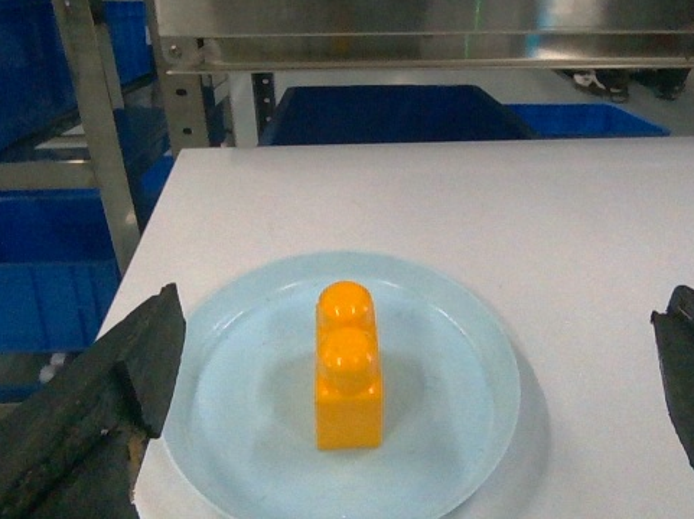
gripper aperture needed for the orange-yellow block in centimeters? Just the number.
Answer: 2.8
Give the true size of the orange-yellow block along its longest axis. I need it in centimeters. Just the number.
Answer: 7.5
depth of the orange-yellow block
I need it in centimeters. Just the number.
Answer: 25.0
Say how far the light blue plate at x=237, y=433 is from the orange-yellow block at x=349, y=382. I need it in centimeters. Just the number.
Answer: 6.9
